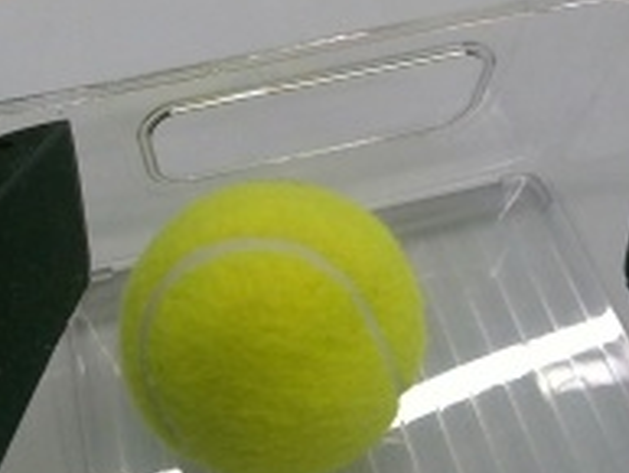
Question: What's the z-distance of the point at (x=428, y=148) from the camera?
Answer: 22.5 centimetres

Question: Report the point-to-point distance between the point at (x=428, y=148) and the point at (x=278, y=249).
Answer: 10.6 centimetres

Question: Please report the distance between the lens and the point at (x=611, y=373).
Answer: 19.0 centimetres

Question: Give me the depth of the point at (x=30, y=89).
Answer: 23.9 centimetres

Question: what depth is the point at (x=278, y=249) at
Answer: 13.2 centimetres

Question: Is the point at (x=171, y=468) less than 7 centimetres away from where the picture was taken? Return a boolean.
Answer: false

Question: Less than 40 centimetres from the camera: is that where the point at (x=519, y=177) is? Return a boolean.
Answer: true

